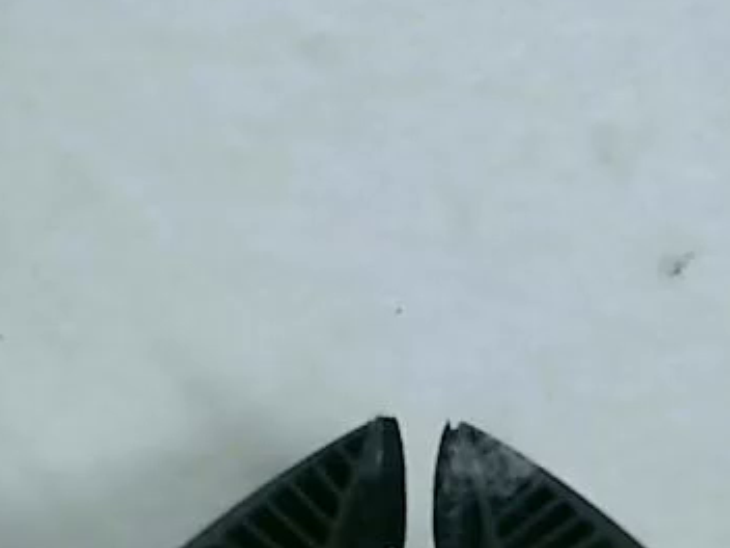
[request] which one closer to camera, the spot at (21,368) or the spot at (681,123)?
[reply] the spot at (21,368)
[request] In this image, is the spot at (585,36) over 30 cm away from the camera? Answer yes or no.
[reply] no
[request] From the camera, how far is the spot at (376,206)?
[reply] ~17.1 cm
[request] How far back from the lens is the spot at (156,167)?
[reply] ~16.5 cm
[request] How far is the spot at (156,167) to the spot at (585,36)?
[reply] ~8.5 cm
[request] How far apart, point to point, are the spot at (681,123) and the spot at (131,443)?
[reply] ~12.0 cm
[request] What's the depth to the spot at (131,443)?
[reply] ~15.6 cm
